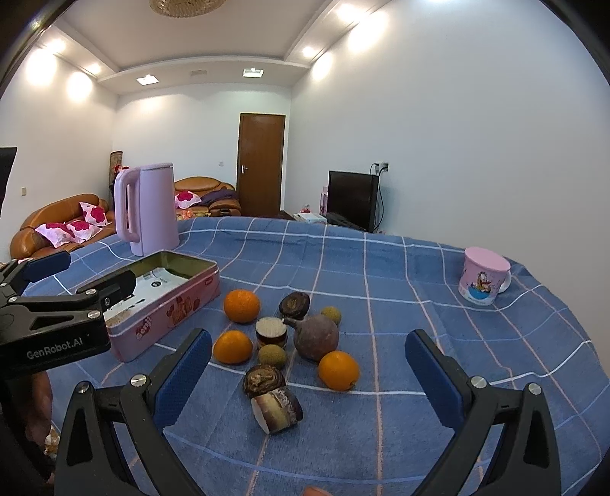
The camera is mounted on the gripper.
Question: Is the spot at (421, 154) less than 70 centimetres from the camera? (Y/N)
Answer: N

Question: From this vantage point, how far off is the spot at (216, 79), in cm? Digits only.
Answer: 306.5

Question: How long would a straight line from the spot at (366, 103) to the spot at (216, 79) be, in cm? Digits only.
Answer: 320.5

